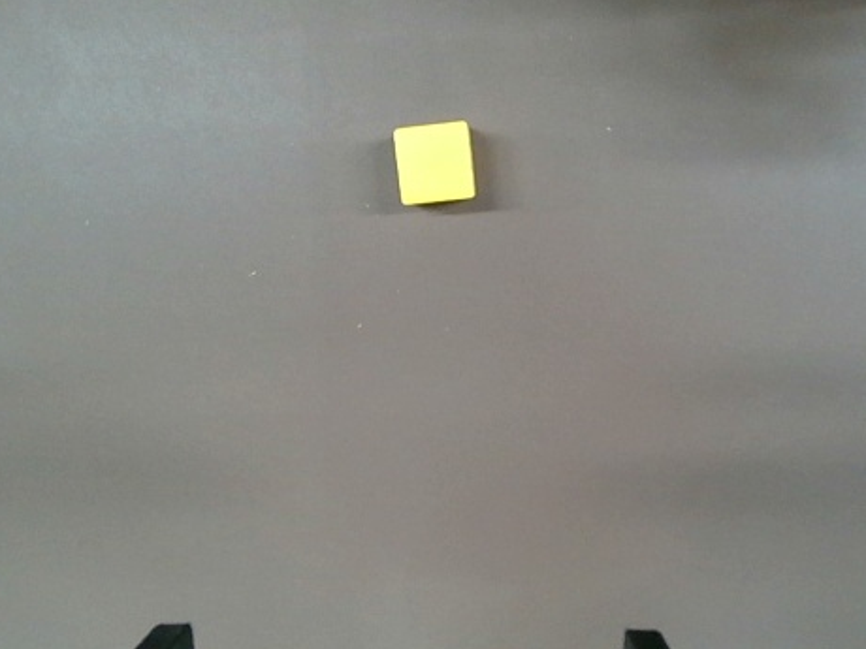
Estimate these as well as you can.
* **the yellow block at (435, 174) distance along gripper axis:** 34.2 cm
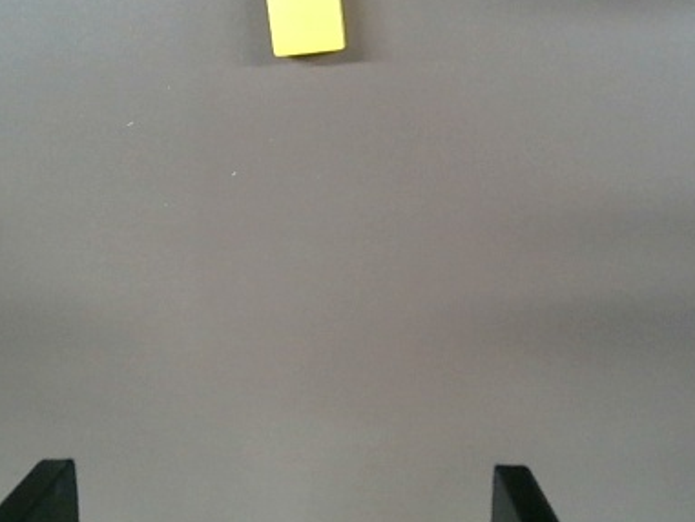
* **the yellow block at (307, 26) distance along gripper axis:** 34.4 cm
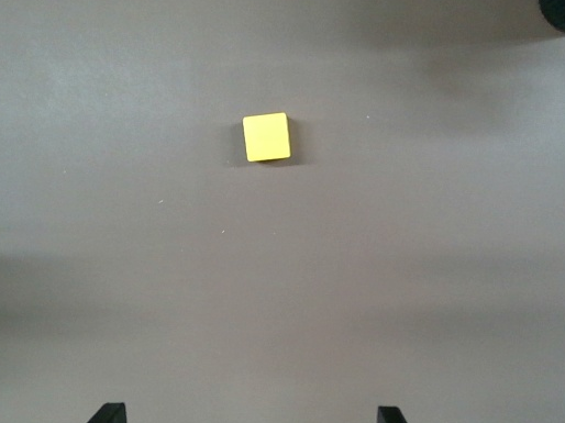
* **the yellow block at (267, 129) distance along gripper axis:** 34.4 cm
